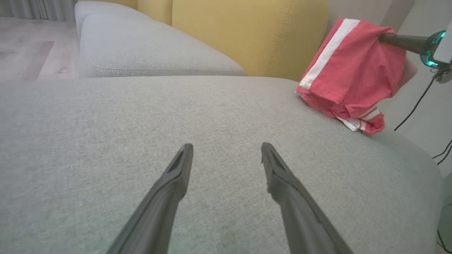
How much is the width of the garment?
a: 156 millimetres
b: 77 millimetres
a
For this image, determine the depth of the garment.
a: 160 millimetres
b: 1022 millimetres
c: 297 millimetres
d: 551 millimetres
c
